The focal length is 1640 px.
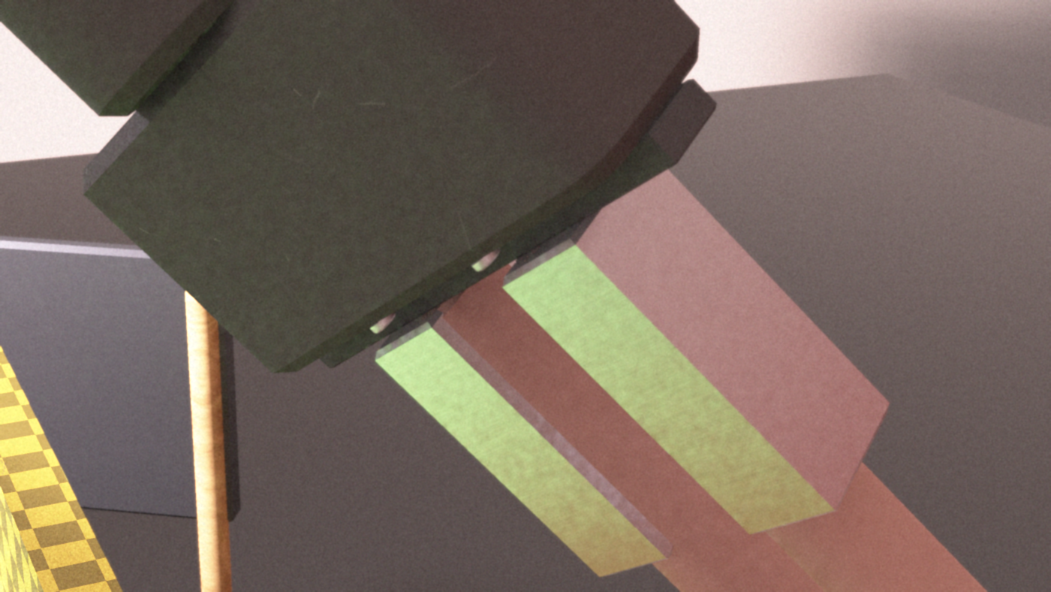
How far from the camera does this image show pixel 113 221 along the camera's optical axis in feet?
0.961

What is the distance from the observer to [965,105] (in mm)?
5599

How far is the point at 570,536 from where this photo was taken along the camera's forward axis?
301 millimetres

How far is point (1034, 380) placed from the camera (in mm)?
3376

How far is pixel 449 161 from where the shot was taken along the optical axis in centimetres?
23.3

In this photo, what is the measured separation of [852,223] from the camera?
4339 millimetres

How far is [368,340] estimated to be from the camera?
0.300 metres

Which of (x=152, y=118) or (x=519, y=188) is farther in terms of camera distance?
(x=152, y=118)

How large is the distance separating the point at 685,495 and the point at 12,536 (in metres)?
0.286

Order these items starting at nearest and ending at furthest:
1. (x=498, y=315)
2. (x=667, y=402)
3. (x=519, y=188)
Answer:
(x=519, y=188) → (x=667, y=402) → (x=498, y=315)

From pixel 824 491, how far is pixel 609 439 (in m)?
0.047

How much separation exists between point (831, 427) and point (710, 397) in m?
0.023

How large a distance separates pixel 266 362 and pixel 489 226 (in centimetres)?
7.8

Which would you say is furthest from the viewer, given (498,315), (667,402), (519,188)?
(498,315)

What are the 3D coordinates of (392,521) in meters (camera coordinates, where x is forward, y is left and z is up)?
(2.755, 0.223, -0.379)

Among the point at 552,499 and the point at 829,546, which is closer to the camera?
the point at 829,546

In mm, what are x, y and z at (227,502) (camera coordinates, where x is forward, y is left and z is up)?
(1518, 277, -191)

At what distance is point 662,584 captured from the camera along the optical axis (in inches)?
101.60

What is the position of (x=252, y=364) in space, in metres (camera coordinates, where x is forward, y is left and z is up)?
(3.365, 0.561, -0.141)

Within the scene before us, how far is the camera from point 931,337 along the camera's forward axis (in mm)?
3587

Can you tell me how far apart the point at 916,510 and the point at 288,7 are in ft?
8.953

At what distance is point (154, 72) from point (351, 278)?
4.7 cm
